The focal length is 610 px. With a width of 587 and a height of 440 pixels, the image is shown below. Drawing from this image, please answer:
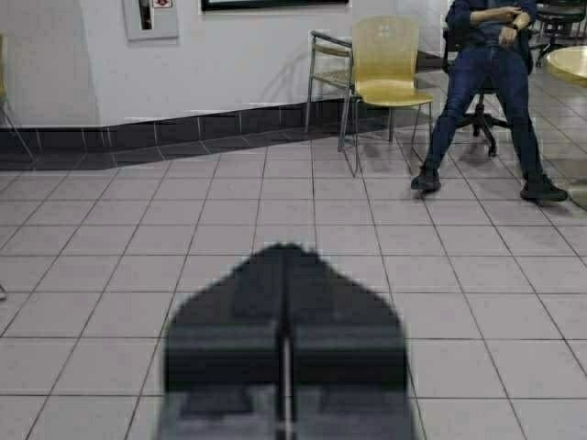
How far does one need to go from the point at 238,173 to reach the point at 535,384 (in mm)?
1927

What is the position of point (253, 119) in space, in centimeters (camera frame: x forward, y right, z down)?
(373.3, -26.1, -72.1)

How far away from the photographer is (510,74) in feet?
10.244

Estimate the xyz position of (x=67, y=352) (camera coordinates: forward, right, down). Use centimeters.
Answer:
(202.3, -76.2, 38.6)

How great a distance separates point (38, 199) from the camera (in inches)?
119.55

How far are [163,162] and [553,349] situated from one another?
2272 millimetres

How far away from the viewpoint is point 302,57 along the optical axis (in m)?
3.650

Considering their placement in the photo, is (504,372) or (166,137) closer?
(504,372)

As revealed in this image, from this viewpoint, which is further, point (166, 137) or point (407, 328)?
point (166, 137)

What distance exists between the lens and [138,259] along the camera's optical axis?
2.520m

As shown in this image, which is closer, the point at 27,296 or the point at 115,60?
the point at 27,296

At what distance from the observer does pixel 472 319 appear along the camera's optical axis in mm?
2124

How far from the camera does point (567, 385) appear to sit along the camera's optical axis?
1.833 m

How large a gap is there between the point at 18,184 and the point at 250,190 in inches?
48.54

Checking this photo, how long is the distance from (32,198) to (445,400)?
2268 mm

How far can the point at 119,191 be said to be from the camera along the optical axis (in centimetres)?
310.3

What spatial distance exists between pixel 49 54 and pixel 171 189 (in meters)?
0.997

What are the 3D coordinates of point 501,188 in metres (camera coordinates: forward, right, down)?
(3.055, 1.030, -0.244)

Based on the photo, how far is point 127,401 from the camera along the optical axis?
5.968 feet

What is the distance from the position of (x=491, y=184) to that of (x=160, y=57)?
6.296 ft

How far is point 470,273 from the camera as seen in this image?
2.373 metres
